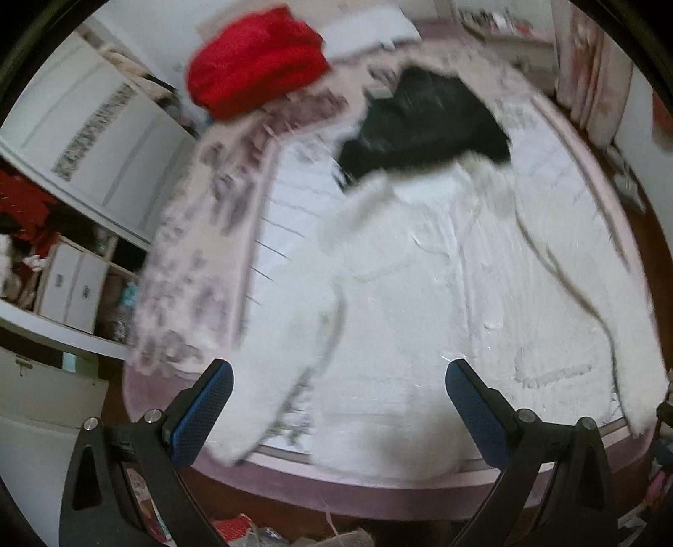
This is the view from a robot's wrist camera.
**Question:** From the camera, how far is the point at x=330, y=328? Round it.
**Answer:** Roughly 0.44m from the viewpoint.

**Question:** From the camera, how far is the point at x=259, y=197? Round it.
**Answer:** Roughly 0.63m from the viewpoint.

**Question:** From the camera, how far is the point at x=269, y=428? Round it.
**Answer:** Roughly 0.41m from the viewpoint.

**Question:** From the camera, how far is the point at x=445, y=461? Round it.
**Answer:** Roughly 0.30m from the viewpoint.

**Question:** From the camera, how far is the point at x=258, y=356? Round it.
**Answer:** Roughly 0.47m from the viewpoint.

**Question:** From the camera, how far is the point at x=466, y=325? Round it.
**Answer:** Roughly 0.36m from the viewpoint.

